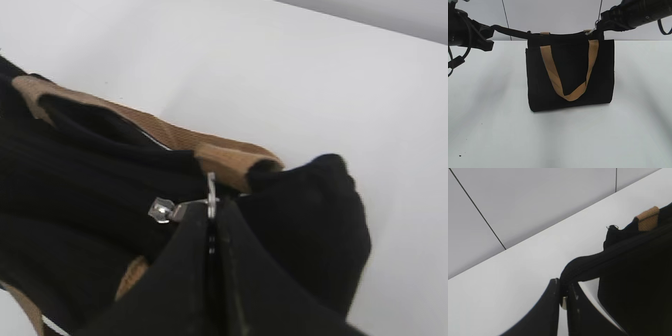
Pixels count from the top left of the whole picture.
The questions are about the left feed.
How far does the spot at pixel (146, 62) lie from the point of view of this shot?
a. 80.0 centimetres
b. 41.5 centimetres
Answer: b
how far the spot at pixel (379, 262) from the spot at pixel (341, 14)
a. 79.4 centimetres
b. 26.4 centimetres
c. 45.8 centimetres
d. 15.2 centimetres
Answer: b
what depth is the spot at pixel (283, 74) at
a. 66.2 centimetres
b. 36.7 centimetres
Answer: b
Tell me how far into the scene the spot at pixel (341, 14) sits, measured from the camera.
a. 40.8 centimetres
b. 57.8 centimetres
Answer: a
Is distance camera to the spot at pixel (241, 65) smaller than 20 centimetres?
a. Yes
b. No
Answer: b
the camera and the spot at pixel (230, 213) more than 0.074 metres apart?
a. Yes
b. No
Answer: a
